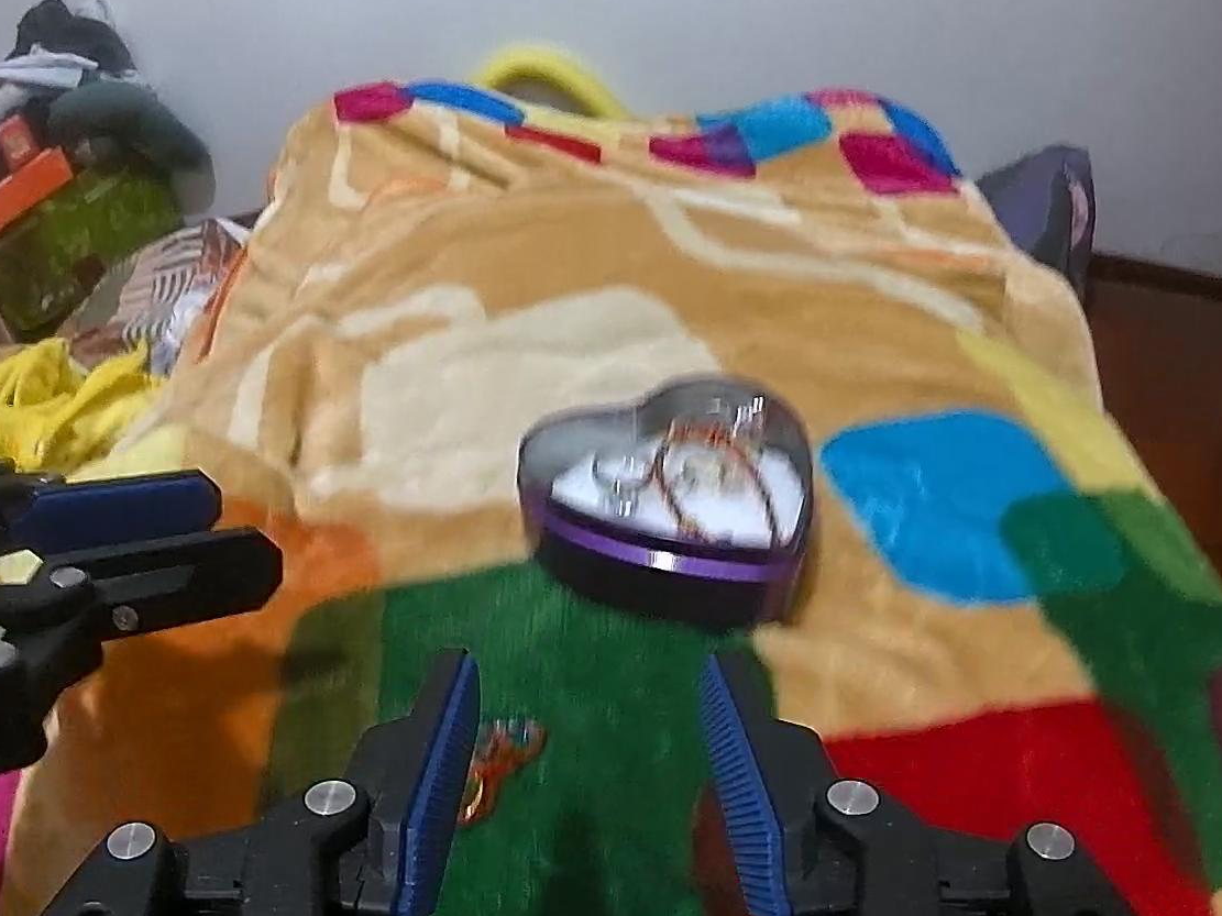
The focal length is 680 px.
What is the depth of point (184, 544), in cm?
11.9
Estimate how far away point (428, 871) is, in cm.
7.3
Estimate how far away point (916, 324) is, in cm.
30.8
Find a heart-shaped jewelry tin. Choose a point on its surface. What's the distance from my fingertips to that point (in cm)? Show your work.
Where the fingertips would meet: at (585, 689), depth ≈ 12.9 cm
Heart-shaped jewelry tin: at (669, 496), depth ≈ 22.0 cm
Ahead = object depth − fingertip depth = 22.0 − 12.9 = 9.1 cm
Right of the fingertips ≈ 2.8 cm
Down from the fingertips ≈ -3.8 cm
Distance = √(ahead² + right² + down²) = √(9.1² + 2.8² + (-3.8)²) = 10.3 cm
